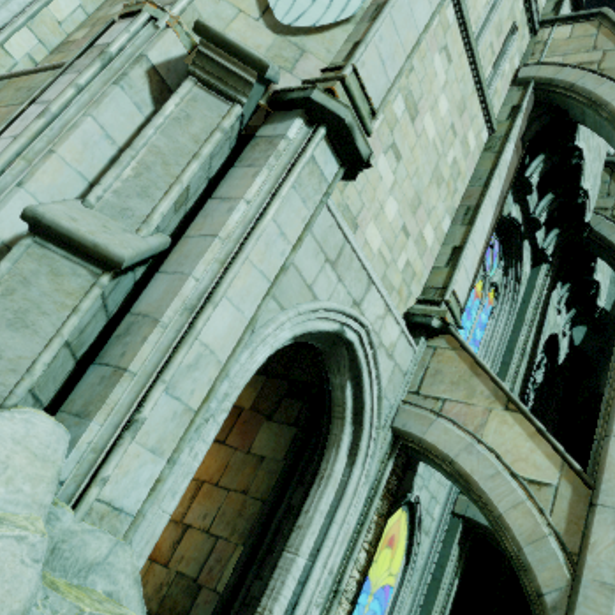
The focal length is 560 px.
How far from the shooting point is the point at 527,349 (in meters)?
13.0

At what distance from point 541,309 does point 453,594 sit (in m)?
7.23

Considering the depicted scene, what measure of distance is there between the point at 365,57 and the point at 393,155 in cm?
192

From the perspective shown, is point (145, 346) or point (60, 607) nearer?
point (60, 607)

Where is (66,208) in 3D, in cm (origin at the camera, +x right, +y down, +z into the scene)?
(-192, -79, 511)

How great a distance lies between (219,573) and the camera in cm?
911

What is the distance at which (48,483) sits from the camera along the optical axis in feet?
13.6

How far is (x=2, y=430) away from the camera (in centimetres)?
408

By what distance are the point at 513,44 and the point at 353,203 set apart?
280 inches

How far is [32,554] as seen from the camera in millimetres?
3654

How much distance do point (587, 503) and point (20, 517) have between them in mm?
5864

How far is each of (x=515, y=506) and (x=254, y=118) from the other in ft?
18.9

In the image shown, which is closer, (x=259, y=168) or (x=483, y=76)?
(x=259, y=168)

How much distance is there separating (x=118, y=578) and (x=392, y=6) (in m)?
6.96

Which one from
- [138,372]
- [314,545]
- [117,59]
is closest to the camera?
[138,372]

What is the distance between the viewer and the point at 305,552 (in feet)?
24.2

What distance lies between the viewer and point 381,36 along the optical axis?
23.6 ft

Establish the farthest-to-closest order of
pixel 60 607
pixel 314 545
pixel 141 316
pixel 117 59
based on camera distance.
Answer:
1. pixel 314 545
2. pixel 117 59
3. pixel 141 316
4. pixel 60 607

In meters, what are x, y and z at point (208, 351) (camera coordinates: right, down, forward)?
(-0.84, 0.41, 5.30)

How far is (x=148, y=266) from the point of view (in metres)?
6.02

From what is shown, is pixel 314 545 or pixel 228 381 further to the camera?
pixel 314 545

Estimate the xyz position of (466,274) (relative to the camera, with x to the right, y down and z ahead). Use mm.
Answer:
(2907, -598, 9909)

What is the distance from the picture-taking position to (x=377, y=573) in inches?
459
